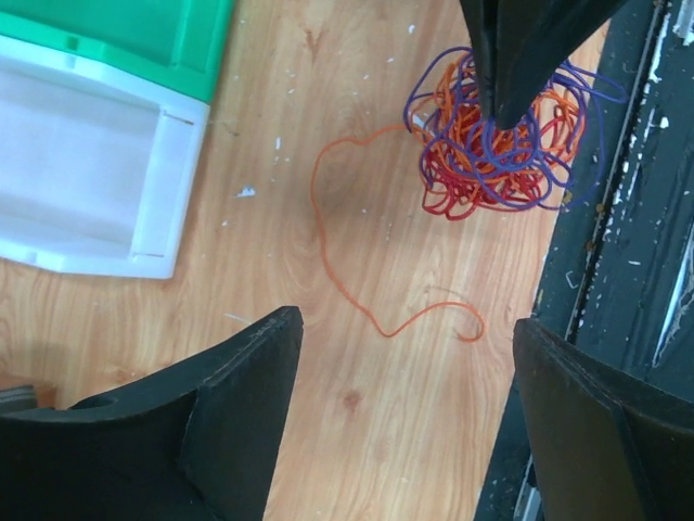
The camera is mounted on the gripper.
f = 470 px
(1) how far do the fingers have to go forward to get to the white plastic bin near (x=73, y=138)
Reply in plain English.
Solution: Still 198 mm.
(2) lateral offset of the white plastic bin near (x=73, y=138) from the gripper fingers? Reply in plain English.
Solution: Maybe 245 mm left.
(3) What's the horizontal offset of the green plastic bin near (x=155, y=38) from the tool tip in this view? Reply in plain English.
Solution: I'd say 183 mm left.
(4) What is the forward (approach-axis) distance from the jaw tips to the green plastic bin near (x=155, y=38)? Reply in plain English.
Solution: Around 249 mm to go.
